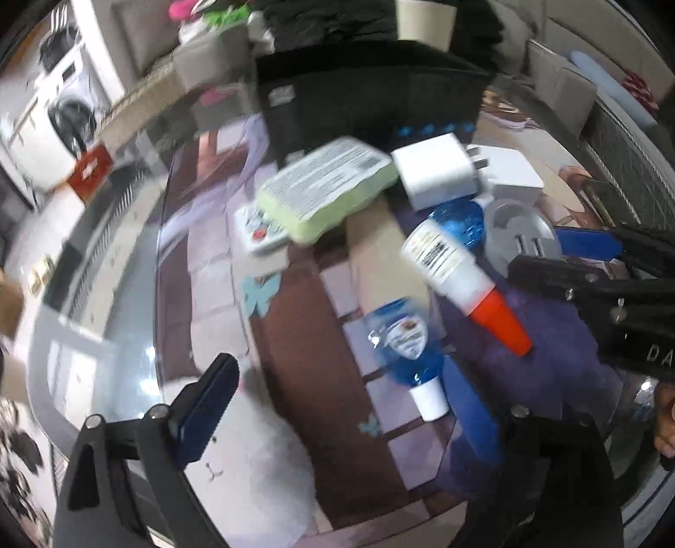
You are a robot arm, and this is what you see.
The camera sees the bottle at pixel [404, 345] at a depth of 10.3 centimetres.
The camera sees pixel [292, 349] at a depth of 12.5 centimetres.
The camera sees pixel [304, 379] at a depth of 11.8 centimetres.
